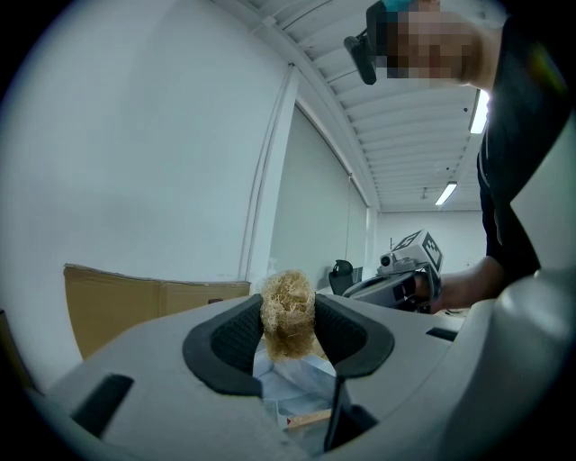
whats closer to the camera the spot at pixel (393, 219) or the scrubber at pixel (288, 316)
It's the scrubber at pixel (288, 316).
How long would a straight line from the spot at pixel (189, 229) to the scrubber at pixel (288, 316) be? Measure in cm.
That's roughly 43.6 centimetres.
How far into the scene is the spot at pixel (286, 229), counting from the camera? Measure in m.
Close to 0.998 metres.
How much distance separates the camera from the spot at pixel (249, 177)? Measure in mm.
558 millimetres, roughly.
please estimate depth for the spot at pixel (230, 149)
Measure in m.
0.486 metres from the camera.
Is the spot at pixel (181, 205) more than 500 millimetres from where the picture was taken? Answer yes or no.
no
